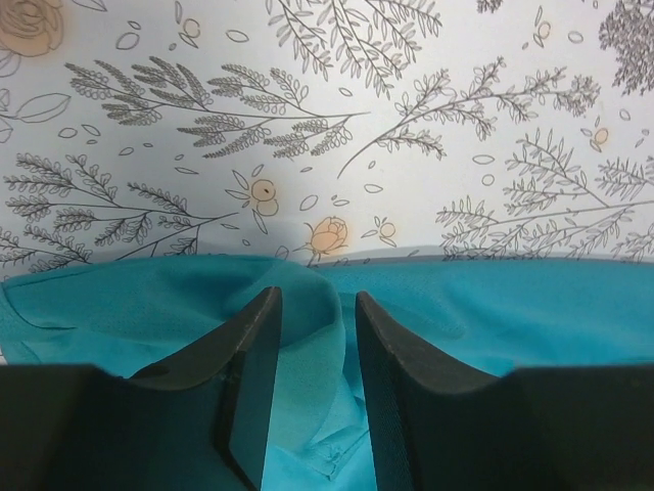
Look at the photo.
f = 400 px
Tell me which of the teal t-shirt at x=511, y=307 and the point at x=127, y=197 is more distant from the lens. the teal t-shirt at x=511, y=307
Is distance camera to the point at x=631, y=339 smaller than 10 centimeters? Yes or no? no
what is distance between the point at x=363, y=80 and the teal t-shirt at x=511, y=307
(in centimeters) around 14 centimeters
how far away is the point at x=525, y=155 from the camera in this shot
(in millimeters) around 195 millimeters
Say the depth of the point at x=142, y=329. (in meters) around 0.17 meters
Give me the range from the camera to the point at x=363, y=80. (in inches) around 7 inches
